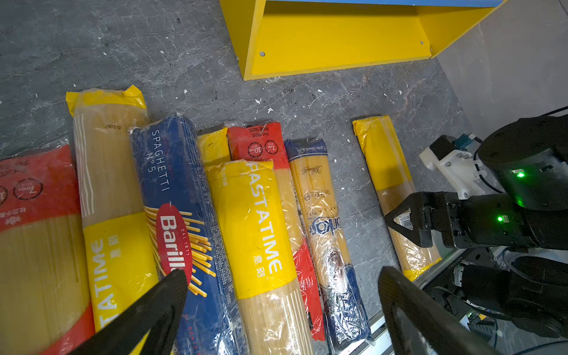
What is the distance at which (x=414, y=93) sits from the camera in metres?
0.463

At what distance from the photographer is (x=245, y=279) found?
0.738 feet

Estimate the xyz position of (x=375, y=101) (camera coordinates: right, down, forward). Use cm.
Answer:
(19.4, -13.0, 42.0)

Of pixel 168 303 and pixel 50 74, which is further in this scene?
pixel 50 74

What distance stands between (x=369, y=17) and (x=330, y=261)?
1.634 ft

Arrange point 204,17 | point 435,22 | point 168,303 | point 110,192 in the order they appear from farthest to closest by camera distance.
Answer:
point 435,22 > point 204,17 > point 110,192 > point 168,303

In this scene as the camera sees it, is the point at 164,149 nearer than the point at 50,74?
Yes

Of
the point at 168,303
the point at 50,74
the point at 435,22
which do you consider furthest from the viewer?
the point at 435,22

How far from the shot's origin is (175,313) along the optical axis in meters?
0.087

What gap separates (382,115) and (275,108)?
232 mm

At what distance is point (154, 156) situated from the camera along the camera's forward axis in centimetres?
22.0

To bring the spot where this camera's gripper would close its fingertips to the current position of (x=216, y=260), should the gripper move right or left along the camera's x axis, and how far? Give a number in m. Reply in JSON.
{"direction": "left", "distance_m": 0.068}

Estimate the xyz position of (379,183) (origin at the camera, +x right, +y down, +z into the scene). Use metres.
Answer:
(0.171, 0.025, 0.354)

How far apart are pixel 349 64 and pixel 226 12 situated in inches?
9.79

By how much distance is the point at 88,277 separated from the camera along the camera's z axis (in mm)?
210

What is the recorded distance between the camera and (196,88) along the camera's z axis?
1.021 ft

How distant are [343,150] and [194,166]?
25.6 cm

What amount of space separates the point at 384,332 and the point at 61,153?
1.617 ft

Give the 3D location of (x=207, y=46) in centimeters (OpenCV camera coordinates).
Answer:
(-12.8, -19.0, 33.3)

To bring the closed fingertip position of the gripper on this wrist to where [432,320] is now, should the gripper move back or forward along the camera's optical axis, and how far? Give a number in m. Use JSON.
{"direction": "back", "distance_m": 0.030}

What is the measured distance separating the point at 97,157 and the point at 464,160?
1.511 ft

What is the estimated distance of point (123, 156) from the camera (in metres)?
0.230

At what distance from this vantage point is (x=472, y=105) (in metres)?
0.536

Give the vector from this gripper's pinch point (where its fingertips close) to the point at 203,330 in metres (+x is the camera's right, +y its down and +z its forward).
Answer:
(-0.073, 0.090, 0.090)

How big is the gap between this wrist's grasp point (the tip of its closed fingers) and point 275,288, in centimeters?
15.2

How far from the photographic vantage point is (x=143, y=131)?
0.231m
